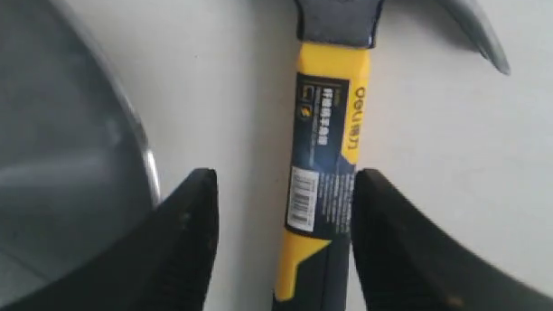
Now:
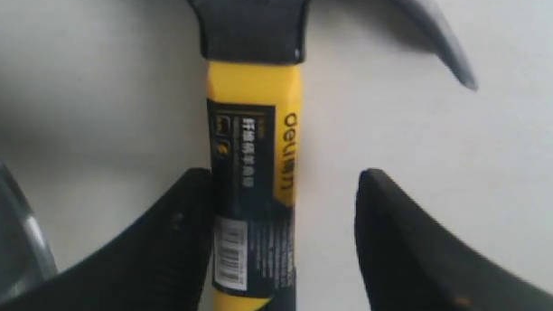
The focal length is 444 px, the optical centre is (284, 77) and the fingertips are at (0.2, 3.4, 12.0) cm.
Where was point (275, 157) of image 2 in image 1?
[346, 122]
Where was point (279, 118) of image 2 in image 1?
[352, 90]
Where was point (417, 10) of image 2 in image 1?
[464, 10]
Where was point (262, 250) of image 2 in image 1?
[328, 198]
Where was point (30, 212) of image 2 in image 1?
[149, 148]
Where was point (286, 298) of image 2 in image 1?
[342, 244]
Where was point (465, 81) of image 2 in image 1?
[500, 67]
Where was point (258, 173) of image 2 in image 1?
[331, 133]
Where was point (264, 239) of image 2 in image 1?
[330, 189]
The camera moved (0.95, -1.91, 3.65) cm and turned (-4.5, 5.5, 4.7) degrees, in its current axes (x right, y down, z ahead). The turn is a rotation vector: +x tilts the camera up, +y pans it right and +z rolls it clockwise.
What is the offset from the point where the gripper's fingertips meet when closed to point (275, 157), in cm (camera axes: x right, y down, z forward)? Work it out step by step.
In image 1: (346, 122)
Lens distortion: small
Corrected for the turn = (346, 122) rotated by (4.5, -5.5, -4.7) degrees = (305, 83)
Parallax in y = 83 - 157 = -74 px
Pixels from centre = 83 - 77 = 6 px
Depth = (focal length * move down - pixels from centre * move ahead) / parallax = (444 * (-1.91) - 6 * 3.65) / (-74) = (-848.04 - 21.9) / (-74) = -869.94 / (-74) = 11.8 cm
Right of the camera = (x - centre x) * depth / focal length = (275 - 284) * 11.8 / 444 = -0.2 cm
Down from the camera = (y - centre y) * depth / focal length = (157 - 77) * 11.8 / 444 = 2.1 cm
Offset = (right, down, depth) - fingertips = (-0.2, 2.1, 11.8) - (0.2, 3.4, 12.0) = (-0.4, -1.3, -0.2) cm
If I closed now, would that point be between the fingertips? maybe
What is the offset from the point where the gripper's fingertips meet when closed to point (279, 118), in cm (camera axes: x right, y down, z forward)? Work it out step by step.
In image 1: (352, 90)
Lens distortion: small
Corrected for the turn = (352, 90) rotated by (4.5, -5.5, -4.7) degrees = (308, 51)
Parallax in y = 51 - 118 = -67 px
Pixels from centre = 51 - 77 = -26 px
Depth = (focal length * move down - pixels from centre * move ahead) / parallax = (444 * (-1.91) - (-26) * 3.65) / (-67) = (-848.04 - (-94.9)) / (-67) = -753.14 / (-67) = 11.2 cm
Right of the camera = (x - centre x) * depth / focal length = (279 - 284) * 11.2 / 444 = -0.1 cm
Down from the camera = (y - centre y) * depth / focal length = (118 - 77) * 11.2 / 444 = 1.0 cm
Offset = (right, down, depth) - fingertips = (-0.1, 1.0, 11.2) - (0.2, 3.4, 12.0) = (-0.3, -2.4, -0.8) cm
If I closed now, would that point be between the fingertips? no
